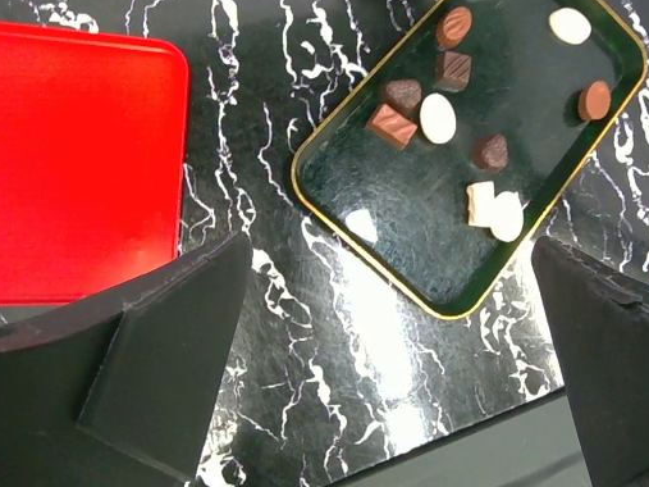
**If the red lid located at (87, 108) is the target, is a rightward correction in the camera view the wrong move?**
Yes.

**Turning the camera which way, left or right, would succeed in moving the red lid toward the centre of the frame?**
Left.

